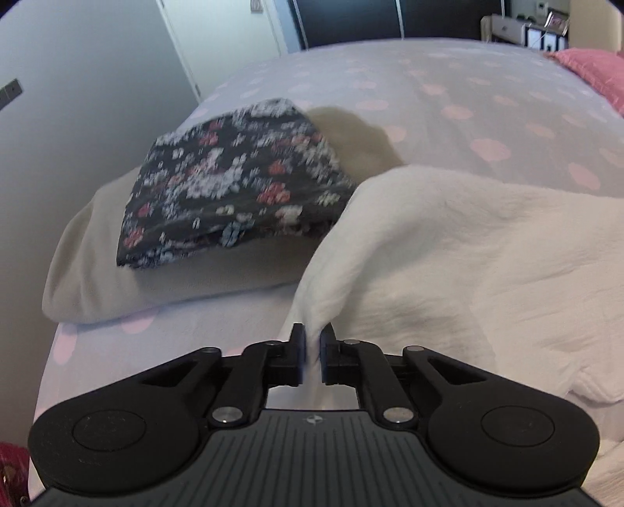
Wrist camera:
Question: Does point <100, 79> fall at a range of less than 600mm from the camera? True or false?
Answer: false

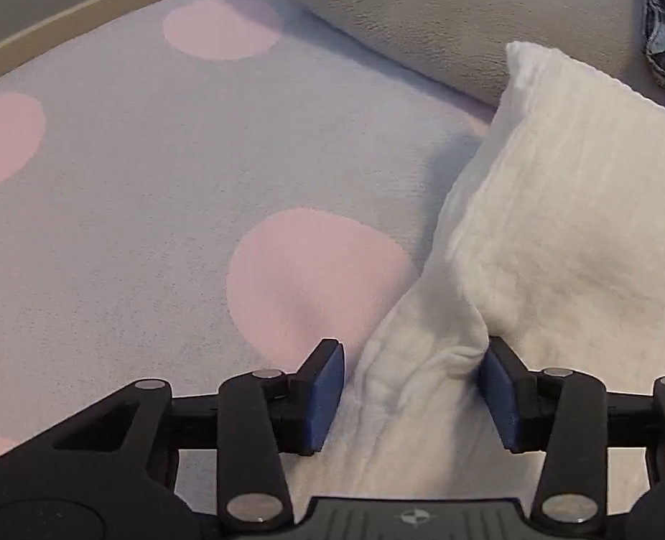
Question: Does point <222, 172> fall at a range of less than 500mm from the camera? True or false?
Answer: true

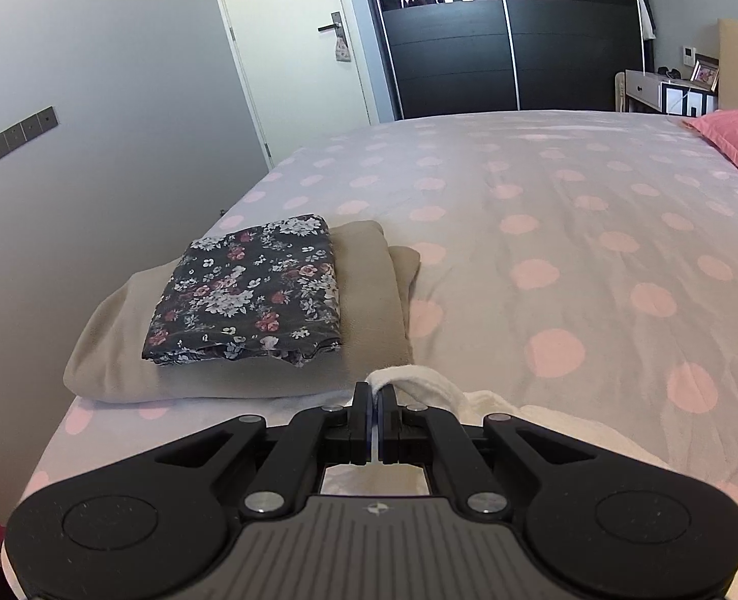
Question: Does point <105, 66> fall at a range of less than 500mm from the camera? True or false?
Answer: false

